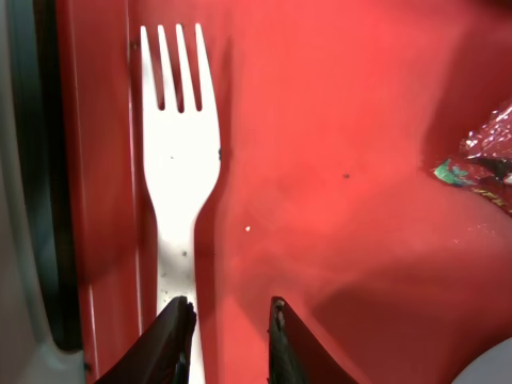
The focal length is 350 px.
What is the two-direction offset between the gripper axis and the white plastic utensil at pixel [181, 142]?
Left 0.014 m, then up 0.039 m

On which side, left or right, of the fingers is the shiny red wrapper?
Right

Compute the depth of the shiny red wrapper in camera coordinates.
Approximately 0.088 m

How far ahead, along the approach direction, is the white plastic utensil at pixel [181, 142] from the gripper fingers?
Approximately 0.033 m

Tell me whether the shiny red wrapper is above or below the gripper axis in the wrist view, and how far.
Up 0.040 m

